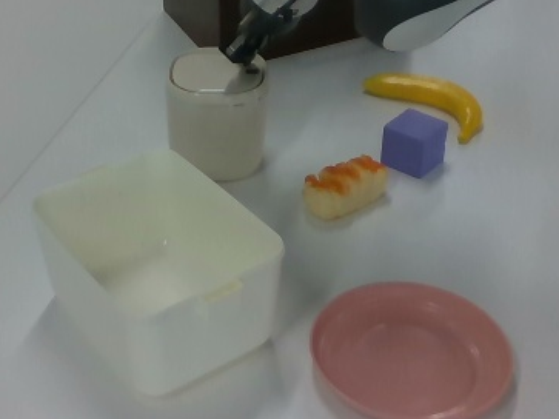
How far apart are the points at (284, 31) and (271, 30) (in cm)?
1.7
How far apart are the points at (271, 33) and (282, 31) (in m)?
0.012
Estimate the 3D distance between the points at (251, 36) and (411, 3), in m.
0.242
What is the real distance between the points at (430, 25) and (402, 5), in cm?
3.7
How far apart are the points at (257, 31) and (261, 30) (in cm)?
0.6
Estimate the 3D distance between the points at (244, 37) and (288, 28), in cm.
5.9
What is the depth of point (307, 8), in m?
1.031
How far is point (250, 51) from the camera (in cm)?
117.6
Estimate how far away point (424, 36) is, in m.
0.928
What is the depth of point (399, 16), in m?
0.909
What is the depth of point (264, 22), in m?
1.069
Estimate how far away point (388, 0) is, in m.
0.911
